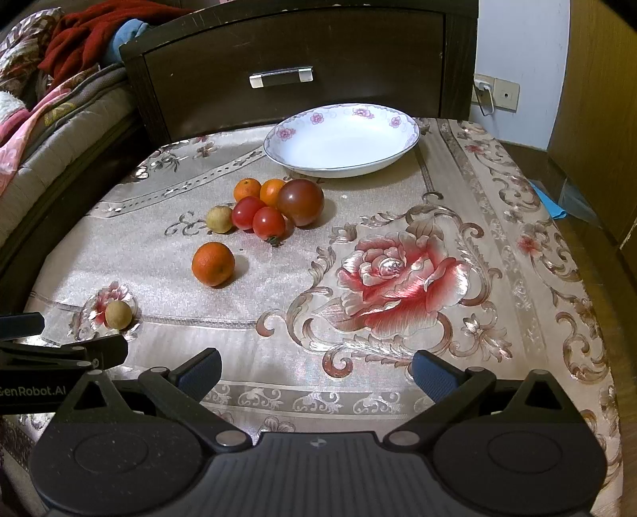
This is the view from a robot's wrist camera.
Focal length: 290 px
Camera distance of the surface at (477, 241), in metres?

About 0.224 m.

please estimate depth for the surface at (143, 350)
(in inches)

About 8.0 in.

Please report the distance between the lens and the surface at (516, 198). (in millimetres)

About 252 mm.

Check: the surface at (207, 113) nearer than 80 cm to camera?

Yes.

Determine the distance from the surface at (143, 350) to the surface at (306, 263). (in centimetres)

About 15.3 cm.

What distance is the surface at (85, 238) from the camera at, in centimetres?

About 29.5 cm.

